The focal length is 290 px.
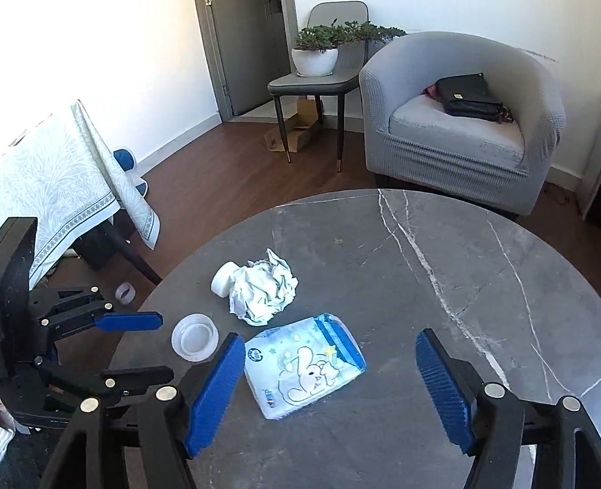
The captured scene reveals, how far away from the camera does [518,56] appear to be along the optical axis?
2.420ft

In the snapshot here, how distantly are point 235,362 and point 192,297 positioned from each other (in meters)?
0.168

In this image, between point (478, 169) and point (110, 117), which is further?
point (110, 117)

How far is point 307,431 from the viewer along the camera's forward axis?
0.158 meters

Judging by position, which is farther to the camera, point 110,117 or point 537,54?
point 110,117

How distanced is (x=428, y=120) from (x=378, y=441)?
0.962 m

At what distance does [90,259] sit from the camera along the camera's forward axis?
43.02 inches

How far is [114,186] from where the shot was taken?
1.858 feet

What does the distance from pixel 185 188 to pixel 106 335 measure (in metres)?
0.907

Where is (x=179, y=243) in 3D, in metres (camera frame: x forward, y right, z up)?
(1.156, -0.518, 0.007)

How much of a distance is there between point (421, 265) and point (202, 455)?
23.4 centimetres

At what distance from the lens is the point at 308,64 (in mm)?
1156

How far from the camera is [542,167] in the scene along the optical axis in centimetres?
64.0

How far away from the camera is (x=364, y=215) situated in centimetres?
29.6

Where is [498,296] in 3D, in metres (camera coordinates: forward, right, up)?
(0.200, 0.166, -0.043)

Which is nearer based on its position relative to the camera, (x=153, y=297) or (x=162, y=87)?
(x=153, y=297)

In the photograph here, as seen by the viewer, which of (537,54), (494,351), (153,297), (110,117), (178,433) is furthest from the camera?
(110,117)

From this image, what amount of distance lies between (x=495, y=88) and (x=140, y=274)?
166.9cm

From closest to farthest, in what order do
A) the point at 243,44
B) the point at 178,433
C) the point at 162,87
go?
the point at 178,433
the point at 162,87
the point at 243,44

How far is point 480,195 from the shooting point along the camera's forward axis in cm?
85.5

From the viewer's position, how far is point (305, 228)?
29.7 cm

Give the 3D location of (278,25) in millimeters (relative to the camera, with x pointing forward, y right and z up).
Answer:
(2119, -263, 2028)

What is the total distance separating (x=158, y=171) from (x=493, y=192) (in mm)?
1901
